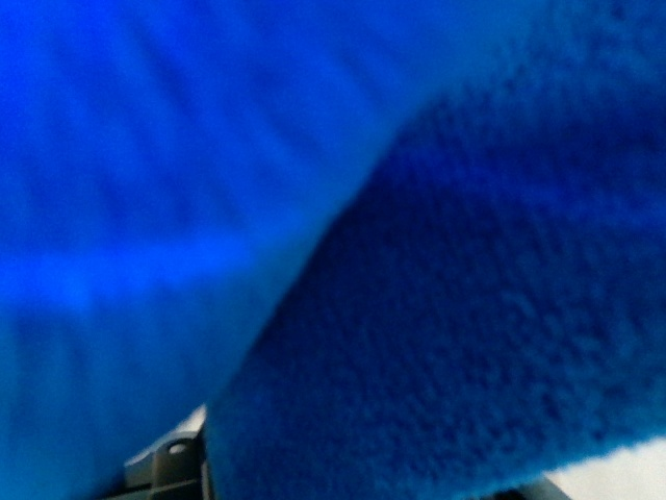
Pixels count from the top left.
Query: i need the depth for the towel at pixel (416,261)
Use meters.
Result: 0.075 m.
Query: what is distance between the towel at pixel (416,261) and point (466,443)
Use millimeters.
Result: 34 mm.
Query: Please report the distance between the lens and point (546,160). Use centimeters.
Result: 6.6 cm.
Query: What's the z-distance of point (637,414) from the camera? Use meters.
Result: 0.060 m.
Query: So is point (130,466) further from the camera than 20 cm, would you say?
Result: No.
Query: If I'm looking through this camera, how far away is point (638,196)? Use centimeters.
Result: 6.0 cm.
